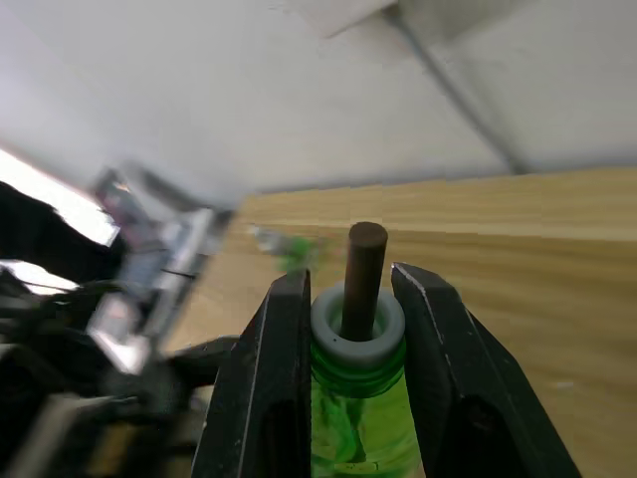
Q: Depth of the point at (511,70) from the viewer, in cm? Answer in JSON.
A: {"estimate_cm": 25.9}
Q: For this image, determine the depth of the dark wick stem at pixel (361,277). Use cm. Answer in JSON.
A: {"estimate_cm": 7.6}
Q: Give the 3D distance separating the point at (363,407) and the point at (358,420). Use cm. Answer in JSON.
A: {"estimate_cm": 0.5}
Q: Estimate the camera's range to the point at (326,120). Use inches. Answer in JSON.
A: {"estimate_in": 16.3}
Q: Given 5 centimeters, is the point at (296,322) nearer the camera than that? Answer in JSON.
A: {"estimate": false}
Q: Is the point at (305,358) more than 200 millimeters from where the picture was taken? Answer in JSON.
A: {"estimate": false}
